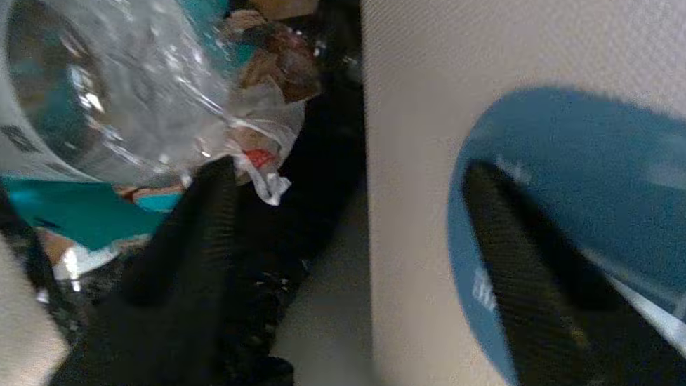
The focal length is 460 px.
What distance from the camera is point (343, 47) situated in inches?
14.09

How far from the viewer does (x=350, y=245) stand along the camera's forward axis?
369 mm

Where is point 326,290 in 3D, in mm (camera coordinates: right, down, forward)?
(-13, 74, 347)

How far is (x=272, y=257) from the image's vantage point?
0.321 meters

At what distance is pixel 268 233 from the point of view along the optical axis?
0.327 metres

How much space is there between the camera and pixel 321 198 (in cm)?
37.4

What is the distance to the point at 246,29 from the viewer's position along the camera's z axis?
12.00 inches

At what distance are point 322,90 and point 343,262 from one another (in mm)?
142

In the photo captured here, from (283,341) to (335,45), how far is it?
22.7 cm

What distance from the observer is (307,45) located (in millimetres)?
347

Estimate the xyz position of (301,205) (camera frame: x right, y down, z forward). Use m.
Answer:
(-0.033, 0.010, 0.357)

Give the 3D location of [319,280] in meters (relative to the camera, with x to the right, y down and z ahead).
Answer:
(-0.018, 0.067, 0.352)

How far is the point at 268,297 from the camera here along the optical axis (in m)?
0.306

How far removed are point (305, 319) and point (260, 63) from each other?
188 mm

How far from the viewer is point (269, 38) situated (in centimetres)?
32.1
